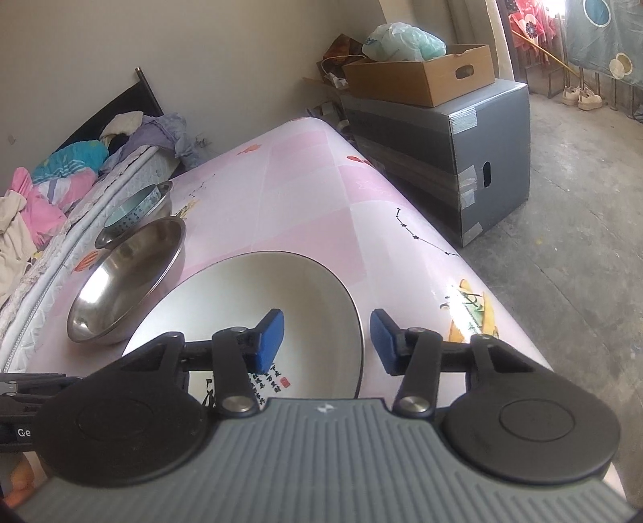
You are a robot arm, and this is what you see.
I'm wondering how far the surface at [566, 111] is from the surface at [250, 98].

200.9 cm

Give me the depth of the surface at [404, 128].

77.0 cm

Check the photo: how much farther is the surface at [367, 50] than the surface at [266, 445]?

80.6 cm

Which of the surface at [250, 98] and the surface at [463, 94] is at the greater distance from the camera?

the surface at [250, 98]

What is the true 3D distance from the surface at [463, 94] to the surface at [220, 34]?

156.1 cm

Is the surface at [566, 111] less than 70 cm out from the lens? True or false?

false

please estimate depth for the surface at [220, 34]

143.5 cm

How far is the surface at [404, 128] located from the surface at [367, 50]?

35.1 cm

